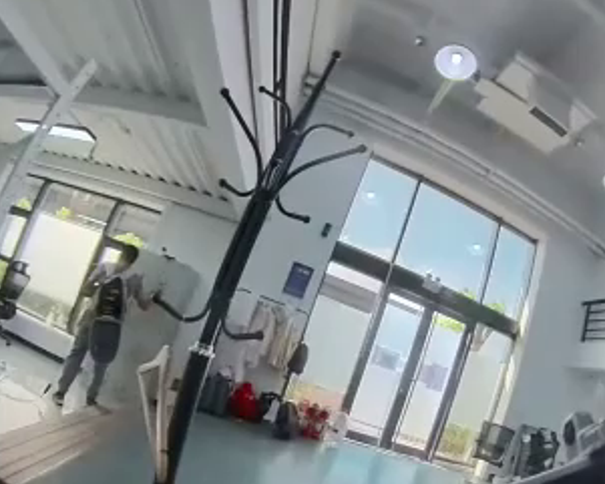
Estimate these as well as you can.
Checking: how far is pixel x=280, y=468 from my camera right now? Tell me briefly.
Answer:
The estimated depth of pixel x=280, y=468 from the camera is 210.2 centimeters.
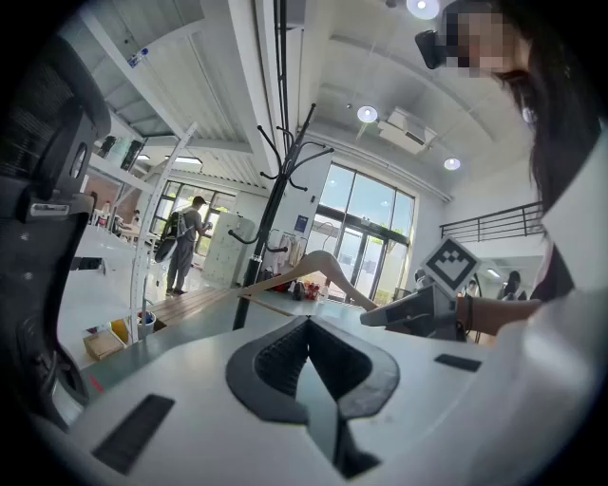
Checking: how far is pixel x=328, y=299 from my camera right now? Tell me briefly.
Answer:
The estimated depth of pixel x=328, y=299 from the camera is 412.5 centimeters.
